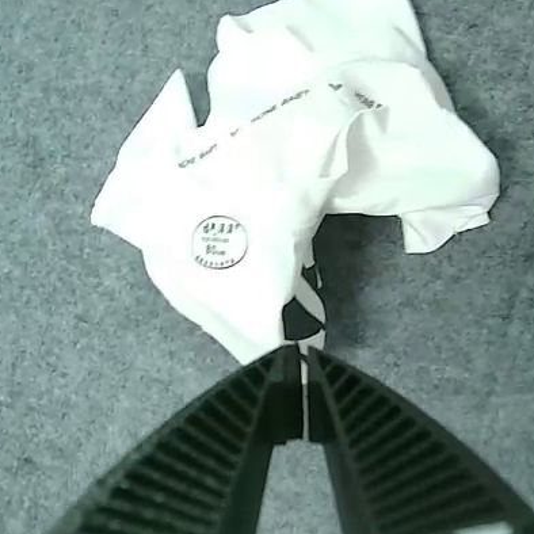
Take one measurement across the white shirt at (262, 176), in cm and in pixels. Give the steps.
Real size ≈ 16.3 cm
Opposite edges: (141, 250), (436, 71)
Apparent size = √((436 - 141)² + (250 - 71)²) = 345 px
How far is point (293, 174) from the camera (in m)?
0.24
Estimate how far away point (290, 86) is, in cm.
26.6
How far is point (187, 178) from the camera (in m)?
0.27
